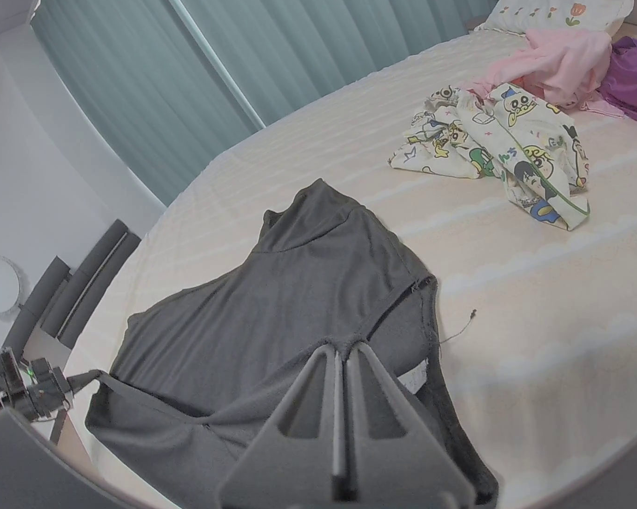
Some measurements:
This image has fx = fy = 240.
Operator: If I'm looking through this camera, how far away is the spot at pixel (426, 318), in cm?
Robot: Approximately 17.9 centimetres
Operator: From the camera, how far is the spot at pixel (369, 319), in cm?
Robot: Approximately 20.4 centimetres
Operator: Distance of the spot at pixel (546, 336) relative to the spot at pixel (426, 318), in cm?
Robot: Approximately 9.1 centimetres
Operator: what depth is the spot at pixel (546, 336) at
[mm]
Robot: Approximately 121 millimetres
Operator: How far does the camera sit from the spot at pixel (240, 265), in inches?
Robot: Approximately 15.1 inches
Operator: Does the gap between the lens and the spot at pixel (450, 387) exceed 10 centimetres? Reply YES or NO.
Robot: YES
